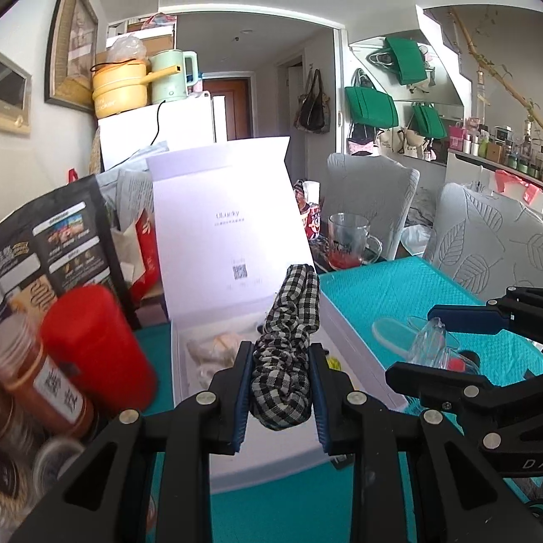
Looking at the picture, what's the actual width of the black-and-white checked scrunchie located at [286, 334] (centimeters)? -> about 2.4 centimeters
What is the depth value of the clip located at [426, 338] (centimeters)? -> about 13.1 centimeters
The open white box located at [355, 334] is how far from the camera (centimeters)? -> about 29.8 centimeters
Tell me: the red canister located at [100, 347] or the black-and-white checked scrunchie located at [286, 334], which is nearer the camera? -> the black-and-white checked scrunchie
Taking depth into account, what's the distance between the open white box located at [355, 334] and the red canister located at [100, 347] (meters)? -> about 0.285 meters
